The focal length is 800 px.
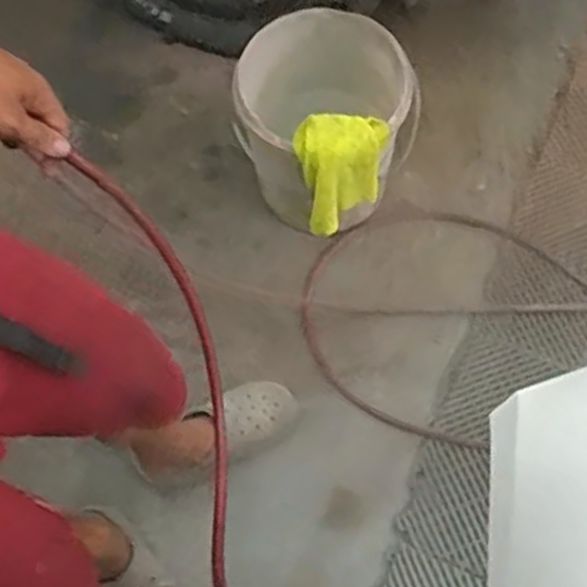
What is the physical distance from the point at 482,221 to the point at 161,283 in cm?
63.3

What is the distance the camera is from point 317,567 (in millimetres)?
1249

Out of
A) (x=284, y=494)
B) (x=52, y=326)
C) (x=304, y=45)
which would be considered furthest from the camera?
(x=304, y=45)

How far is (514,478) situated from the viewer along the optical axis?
1.040m

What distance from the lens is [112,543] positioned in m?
1.273

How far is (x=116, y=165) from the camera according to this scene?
1554 millimetres

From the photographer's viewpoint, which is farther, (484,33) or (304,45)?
(484,33)

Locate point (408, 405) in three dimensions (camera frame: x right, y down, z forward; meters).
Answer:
(0.202, 0.197, 1.409)

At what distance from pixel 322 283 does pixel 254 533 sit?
0.491 metres

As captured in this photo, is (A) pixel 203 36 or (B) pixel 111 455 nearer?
(B) pixel 111 455

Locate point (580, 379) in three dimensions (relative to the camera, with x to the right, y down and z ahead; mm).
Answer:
(363, 109, 1013)

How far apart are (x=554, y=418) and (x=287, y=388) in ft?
1.647

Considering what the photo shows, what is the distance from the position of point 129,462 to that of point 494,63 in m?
1.138

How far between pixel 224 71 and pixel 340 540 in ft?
3.324

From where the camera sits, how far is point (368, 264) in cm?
154.1

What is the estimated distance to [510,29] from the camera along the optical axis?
1.777 metres

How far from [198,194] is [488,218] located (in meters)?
0.569

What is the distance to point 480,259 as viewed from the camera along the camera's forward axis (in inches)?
60.54

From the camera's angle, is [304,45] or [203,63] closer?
[304,45]

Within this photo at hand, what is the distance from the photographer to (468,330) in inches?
57.83

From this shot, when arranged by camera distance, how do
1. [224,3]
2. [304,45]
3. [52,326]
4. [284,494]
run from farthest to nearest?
[224,3] > [304,45] > [284,494] > [52,326]

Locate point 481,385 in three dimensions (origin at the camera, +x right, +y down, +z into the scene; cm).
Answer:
(33.2, 16.2, 141.2)

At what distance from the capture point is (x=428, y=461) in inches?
54.21
